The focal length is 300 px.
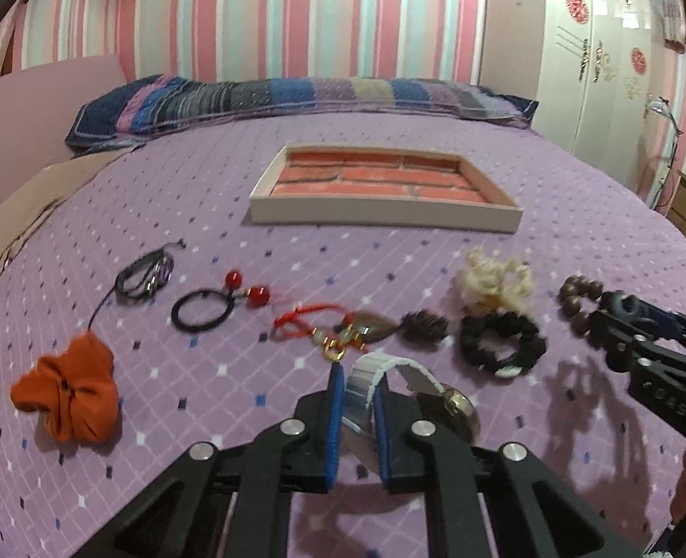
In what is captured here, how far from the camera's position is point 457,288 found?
250mm

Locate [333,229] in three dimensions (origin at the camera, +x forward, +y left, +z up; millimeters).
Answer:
(325, 10, 54)

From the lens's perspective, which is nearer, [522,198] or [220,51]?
[522,198]

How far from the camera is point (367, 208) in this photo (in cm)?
32.4

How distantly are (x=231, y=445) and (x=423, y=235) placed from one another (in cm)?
27.3

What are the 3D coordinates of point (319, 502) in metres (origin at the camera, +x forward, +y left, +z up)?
(0.124, 0.014, -0.116)

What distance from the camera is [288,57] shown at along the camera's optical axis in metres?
1.359

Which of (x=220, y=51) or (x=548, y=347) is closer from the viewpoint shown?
(x=548, y=347)

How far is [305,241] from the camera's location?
0.994 ft

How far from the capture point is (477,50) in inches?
55.41

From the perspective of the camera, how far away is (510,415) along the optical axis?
157 mm

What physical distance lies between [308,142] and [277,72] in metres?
1.210

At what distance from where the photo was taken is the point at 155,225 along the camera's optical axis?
342mm

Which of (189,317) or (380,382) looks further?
(189,317)

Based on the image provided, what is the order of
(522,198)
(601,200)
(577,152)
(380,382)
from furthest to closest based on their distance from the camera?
1. (577,152)
2. (601,200)
3. (522,198)
4. (380,382)

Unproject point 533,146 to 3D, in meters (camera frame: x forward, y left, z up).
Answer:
(0.885, -0.712, 0.515)

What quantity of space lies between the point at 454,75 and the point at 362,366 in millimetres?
2098

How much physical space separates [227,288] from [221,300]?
0.013 meters

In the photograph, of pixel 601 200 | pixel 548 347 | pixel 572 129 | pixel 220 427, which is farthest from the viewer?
pixel 572 129

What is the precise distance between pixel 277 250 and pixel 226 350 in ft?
0.406

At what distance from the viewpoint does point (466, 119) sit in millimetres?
1142

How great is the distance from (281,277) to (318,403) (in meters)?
0.181

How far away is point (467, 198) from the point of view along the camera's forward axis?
1.369 feet
